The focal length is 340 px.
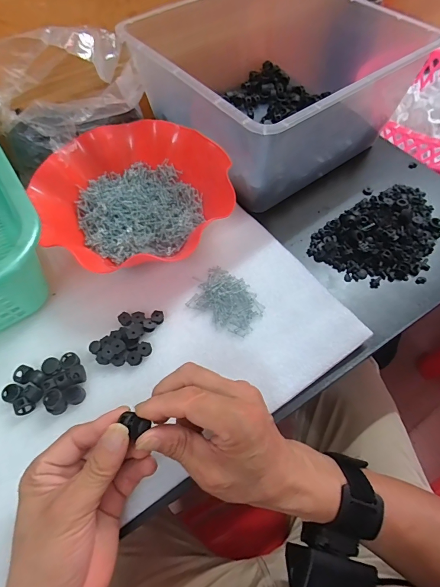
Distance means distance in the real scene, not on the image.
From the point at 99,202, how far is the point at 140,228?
0.063 m

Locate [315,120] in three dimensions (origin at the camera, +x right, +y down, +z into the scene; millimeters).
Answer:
(100, -182, 359)

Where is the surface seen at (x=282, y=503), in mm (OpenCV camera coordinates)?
(46, 155, 252)

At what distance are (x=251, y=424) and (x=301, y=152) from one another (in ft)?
1.045

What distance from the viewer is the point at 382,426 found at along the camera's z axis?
0.457 m

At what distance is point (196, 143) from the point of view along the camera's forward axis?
42.1 centimetres

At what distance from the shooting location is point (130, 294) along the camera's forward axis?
384mm

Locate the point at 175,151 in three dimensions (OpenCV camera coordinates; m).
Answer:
(-0.058, -0.184, 0.443)

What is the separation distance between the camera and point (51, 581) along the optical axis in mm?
204

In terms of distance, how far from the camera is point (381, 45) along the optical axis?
1.602 ft

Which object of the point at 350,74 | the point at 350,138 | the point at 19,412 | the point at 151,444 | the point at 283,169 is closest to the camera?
the point at 151,444

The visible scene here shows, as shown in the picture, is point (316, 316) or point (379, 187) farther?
point (379, 187)

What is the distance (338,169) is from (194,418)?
0.423m

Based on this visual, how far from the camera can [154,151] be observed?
0.453 m

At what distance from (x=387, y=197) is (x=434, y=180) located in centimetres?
8.0

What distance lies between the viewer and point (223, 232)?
41.4cm

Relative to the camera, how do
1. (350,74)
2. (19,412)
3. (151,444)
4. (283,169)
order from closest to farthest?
(151,444)
(19,412)
(283,169)
(350,74)

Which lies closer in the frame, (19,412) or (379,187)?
(19,412)

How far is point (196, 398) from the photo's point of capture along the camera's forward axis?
22.9 cm

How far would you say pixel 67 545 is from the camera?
0.687 feet

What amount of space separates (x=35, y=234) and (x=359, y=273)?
337 millimetres

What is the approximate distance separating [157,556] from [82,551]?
25.3 cm

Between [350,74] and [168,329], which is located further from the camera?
[350,74]
